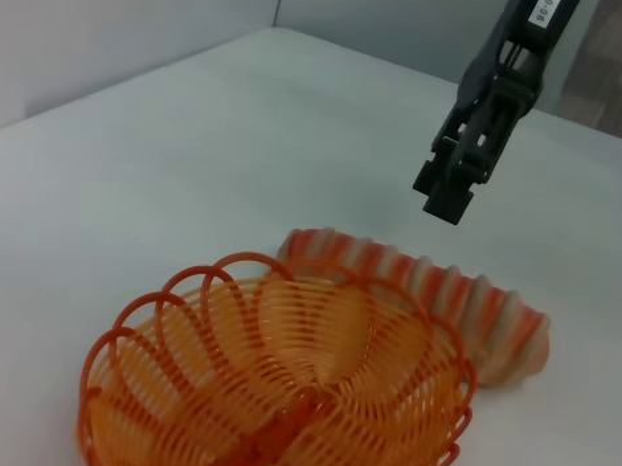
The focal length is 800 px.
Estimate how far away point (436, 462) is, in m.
0.274
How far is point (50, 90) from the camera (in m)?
0.550
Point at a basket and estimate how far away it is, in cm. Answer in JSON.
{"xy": [281, 409], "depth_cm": 32.5}
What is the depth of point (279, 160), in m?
0.558
